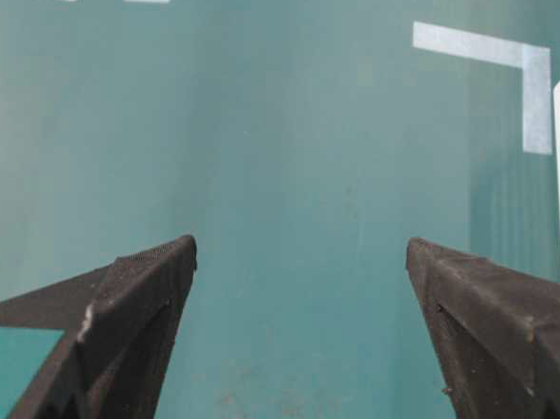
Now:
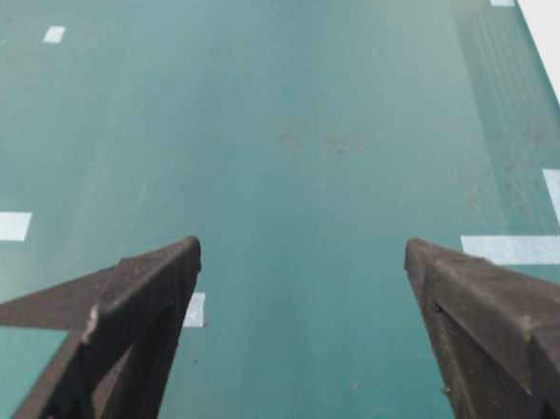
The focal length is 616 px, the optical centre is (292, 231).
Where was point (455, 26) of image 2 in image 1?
[470, 193]
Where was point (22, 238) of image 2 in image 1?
out of view
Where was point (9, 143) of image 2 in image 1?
out of view
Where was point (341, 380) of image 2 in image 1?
out of view
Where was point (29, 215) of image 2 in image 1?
out of view
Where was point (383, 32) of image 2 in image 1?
[377, 200]
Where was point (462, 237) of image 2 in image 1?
out of view
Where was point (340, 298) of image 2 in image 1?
out of view
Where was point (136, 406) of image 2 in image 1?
on the gripper
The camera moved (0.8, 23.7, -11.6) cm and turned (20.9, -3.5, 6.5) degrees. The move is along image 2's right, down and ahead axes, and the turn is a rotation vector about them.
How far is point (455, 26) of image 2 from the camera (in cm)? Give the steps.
Match in image 1: (470, 193)
Lens distortion: small
Corrected for the turn = (470, 193) rotated by (-20.9, 3.5, -6.5) degrees = (527, 401)
Shift in y = 401 - 26 = 375 px
Pixels from centre = 401 - 231 = 170 px
Depth = (focal length * move down - pixels from centre * move ahead) / shift = (616 * 23.7 - 170 * (-11.6)) / 375 = (14599.2 - (-1972)) / 375 = 16571.2 / 375 = 44.2 cm
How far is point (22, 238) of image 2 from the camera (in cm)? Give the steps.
Match in image 1: out of view, so can't triangulate
Estimated depth ~ 31.1 cm
